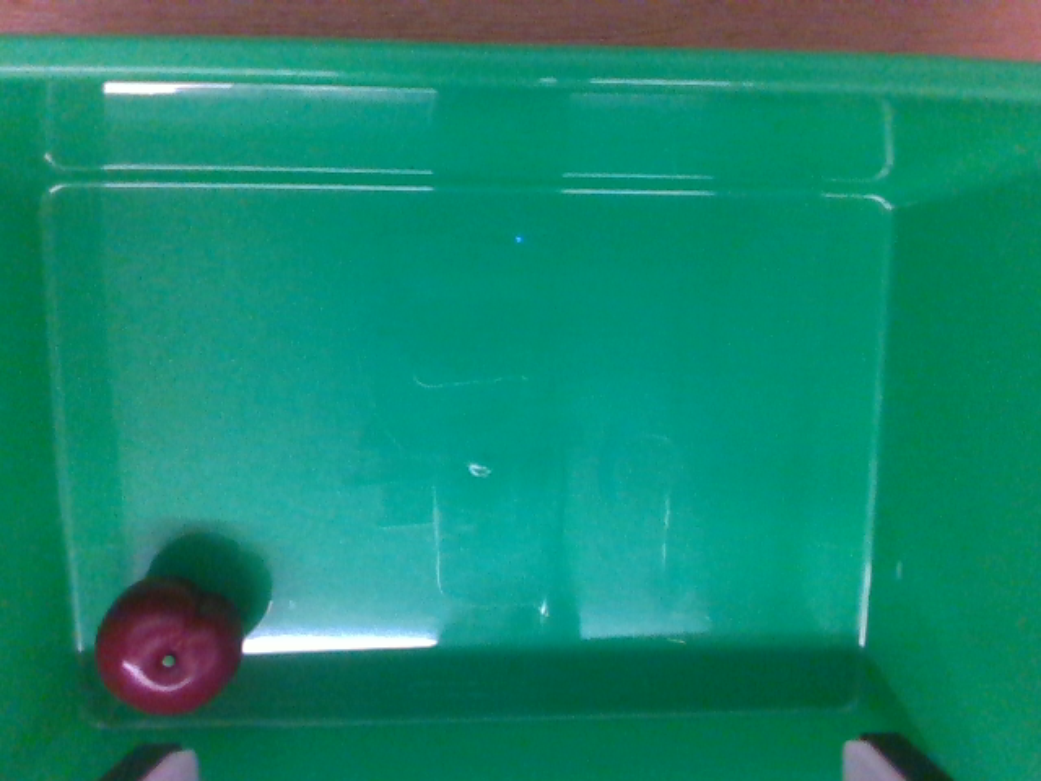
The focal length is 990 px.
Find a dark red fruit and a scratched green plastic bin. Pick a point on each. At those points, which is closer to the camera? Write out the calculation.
Dark red fruit: at (168, 650), depth ~ 37.4 cm
Scratched green plastic bin: at (597, 383), depth ~ 41.7 cm
Compare the depths: 37.4 < 41.7
Closer: dark red fruit
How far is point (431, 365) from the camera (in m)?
0.412
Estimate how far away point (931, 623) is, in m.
0.394
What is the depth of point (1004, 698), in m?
0.351
